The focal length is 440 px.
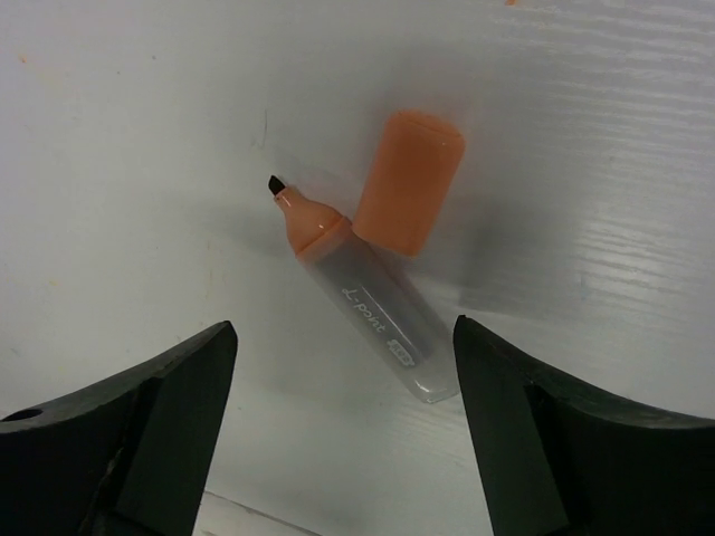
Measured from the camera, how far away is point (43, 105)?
17.8cm

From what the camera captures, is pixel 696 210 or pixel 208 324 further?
pixel 208 324

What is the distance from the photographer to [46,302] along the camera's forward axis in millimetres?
249

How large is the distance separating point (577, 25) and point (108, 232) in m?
0.200

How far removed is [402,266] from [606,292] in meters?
0.068

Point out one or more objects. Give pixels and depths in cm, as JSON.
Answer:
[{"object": "uncapped orange highlighter", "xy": [364, 300], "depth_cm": 15.9}]

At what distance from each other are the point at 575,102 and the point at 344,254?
0.084 meters

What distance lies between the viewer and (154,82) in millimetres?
156

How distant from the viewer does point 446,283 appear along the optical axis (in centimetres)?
16.0

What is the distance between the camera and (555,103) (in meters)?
0.121

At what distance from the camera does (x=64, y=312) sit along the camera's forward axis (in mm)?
248

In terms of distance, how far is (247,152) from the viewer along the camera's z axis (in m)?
0.159

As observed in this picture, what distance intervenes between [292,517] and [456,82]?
0.902 feet

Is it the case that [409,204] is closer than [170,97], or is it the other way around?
[409,204]

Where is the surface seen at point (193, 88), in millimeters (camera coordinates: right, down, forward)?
(-58, -64, 153)

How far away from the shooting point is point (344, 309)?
0.170 m

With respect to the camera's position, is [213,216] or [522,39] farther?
[213,216]

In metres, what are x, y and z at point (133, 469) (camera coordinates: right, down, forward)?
(-0.042, 0.037, 0.081)
